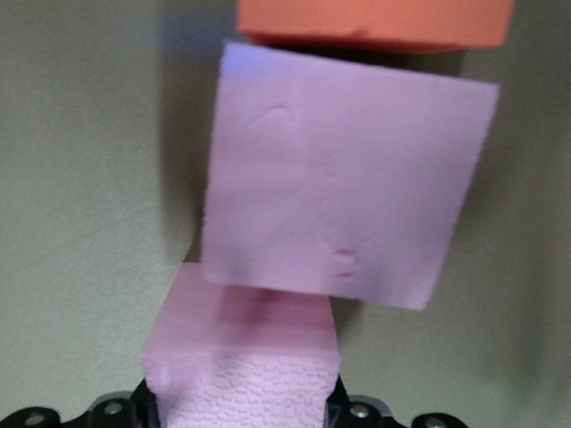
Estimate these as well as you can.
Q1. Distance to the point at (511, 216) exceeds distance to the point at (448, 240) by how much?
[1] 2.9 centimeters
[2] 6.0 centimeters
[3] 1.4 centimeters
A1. [2] 6.0 centimeters

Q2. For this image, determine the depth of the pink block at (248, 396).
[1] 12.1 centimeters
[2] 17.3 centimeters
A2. [1] 12.1 centimeters

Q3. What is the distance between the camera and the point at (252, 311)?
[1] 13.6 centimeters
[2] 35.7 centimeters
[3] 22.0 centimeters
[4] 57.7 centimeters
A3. [1] 13.6 centimeters

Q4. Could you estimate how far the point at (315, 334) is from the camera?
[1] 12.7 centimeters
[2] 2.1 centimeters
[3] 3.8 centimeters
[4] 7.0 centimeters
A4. [1] 12.7 centimeters

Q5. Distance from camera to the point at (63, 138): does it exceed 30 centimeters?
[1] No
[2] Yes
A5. [1] No

